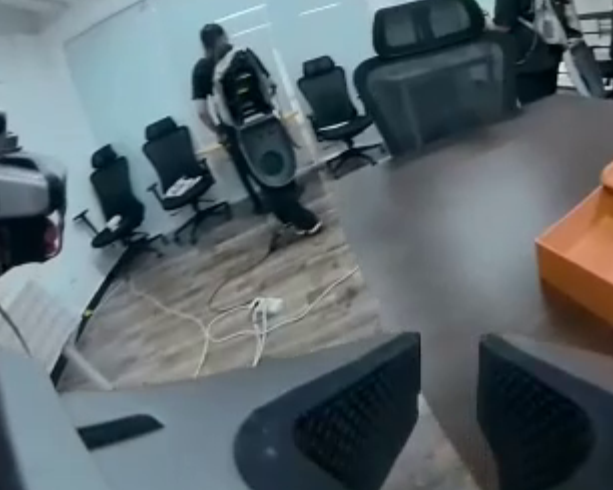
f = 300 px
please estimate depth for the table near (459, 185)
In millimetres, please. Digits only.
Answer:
496
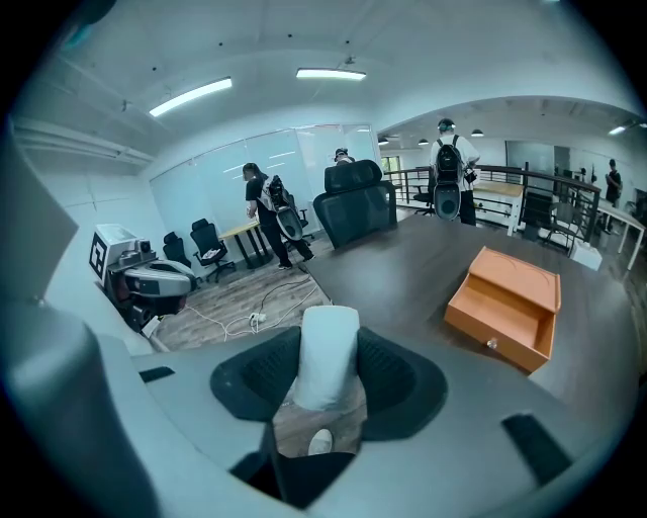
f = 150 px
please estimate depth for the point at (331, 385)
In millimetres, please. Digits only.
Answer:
96
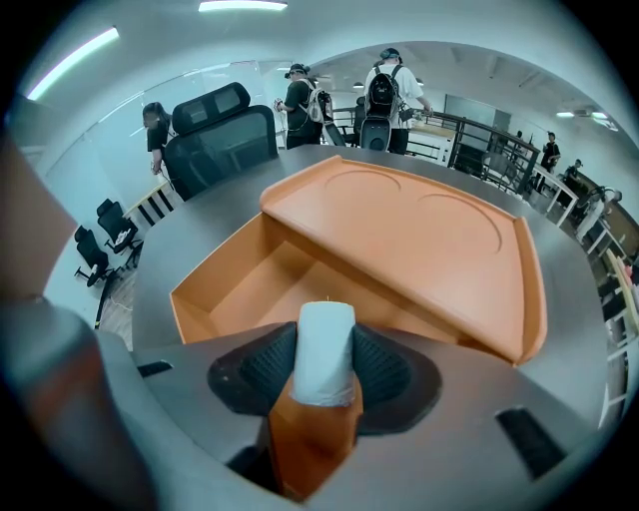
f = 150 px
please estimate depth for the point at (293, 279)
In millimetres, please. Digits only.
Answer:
174
